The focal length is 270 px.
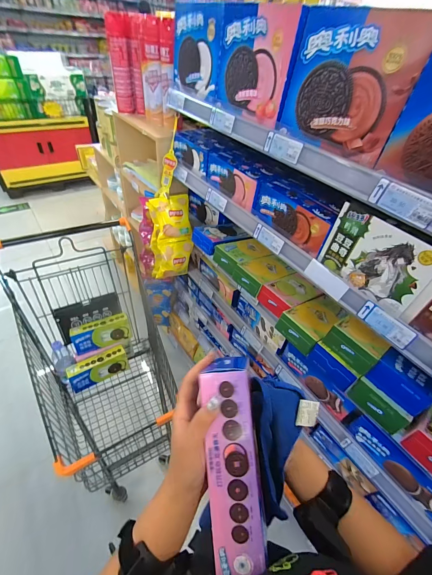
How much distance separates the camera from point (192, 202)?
1063 mm

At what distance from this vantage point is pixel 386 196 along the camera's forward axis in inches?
16.10

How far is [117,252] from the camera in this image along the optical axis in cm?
104.5

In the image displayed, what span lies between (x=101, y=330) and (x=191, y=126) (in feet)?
2.79

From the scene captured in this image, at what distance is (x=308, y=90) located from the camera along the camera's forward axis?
18.50 inches

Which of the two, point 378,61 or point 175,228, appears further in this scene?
point 175,228

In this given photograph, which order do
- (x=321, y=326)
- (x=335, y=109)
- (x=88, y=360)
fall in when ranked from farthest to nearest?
(x=88, y=360) > (x=321, y=326) > (x=335, y=109)

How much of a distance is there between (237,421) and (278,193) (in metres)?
0.50

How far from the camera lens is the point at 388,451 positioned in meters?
0.60

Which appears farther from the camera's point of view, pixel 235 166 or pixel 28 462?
pixel 28 462

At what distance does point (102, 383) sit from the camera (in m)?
1.06

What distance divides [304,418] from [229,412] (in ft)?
0.37

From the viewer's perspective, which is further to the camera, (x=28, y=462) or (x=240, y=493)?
(x=28, y=462)

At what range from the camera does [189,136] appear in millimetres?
875

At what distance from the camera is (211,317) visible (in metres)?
1.12

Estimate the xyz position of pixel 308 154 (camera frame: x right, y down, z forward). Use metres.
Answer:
(0.172, -0.247, 0.498)

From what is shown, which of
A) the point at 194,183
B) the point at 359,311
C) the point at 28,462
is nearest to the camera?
the point at 359,311

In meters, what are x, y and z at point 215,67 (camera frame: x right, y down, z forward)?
(0.000, -0.519, 0.633)

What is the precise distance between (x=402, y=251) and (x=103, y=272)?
95.4 centimetres

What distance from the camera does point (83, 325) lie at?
1.03 m

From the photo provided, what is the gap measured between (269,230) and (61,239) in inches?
28.66

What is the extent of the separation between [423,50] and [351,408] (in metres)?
0.68

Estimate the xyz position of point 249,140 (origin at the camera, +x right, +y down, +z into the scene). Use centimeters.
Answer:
(7.5, -32.7, 59.5)
